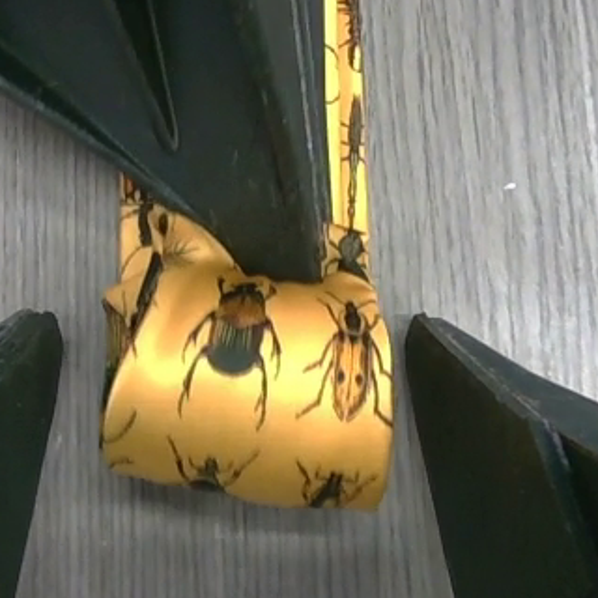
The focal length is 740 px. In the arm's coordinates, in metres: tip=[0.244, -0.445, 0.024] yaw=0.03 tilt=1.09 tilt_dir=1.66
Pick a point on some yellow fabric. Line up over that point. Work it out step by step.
Yellow fabric: at (251, 389)
Spot straight below the gripper: (233, 333)
Gap right in the picture: about 0.007 m
Gap up in the picture: about -0.011 m
Picture right, in the arm's axes = (cos(yaw), sin(yaw)) = (cos(0.03), sin(0.03)) = (1.000, 0.030)
Picture up, in the arm's axes = (-sin(yaw), cos(yaw)) = (-0.030, 1.000)
Move = gap right * picture right + gap up * picture up = 0.007 * (1.000, 0.030) + (-0.011) * (-0.030, 1.000) = (0.007, -0.011) m
Goal = tip + move = (0.244, -0.445) + (0.007, -0.011) = (0.251, -0.456) m
Length of the move = sqrt(0.007^2 + (-0.011)^2) = 0.013 m
Lined up before moving (within 0.02 m)? 0.013 < 0.02, so yes
